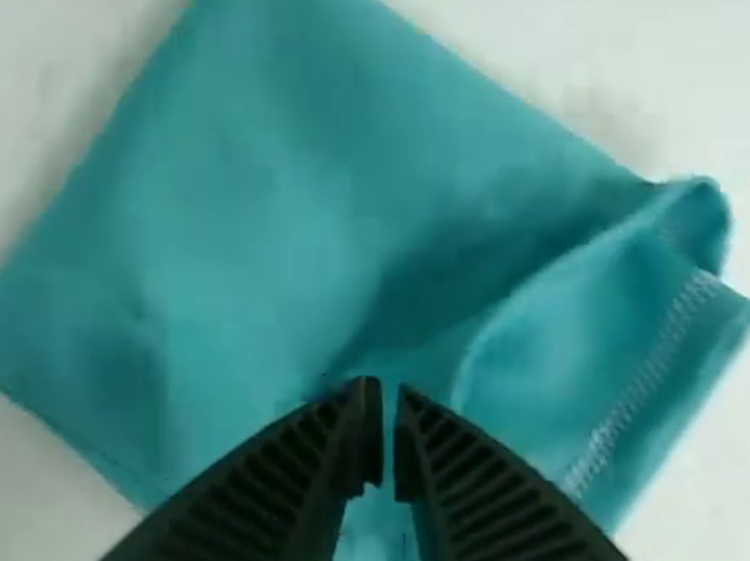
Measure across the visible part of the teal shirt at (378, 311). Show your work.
True span ≈ 17.9 cm
Edges: (105, 125), (642, 491)
Span in the image = √((642 - 105)² + (491 - 125)²) = 650 px
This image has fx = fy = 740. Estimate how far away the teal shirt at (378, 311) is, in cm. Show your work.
Depth = focal length × true span / span in the image = 740 × 17.9 / 650 = 20.4 cm
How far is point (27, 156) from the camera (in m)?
0.208
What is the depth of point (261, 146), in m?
0.204
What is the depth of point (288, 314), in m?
0.202
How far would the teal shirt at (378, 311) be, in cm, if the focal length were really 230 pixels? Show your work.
Depth = focal length × true span / span in the image = 230 × 17.9 / 650 = 6.3 cm
